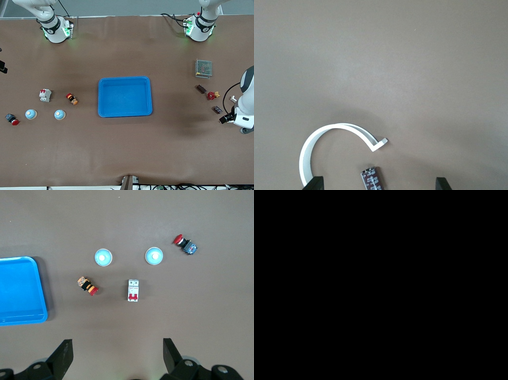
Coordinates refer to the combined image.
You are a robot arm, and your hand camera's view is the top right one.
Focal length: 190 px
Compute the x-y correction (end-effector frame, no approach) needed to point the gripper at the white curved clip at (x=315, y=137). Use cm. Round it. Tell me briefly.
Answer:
13 centimetres left and 1 centimetre up, roughly.
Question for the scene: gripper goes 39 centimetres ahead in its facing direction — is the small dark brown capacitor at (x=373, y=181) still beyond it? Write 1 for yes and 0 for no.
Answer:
0
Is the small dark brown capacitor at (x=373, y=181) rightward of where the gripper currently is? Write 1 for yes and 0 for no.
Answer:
0
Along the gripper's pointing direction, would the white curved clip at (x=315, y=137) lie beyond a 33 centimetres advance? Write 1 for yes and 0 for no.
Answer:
0
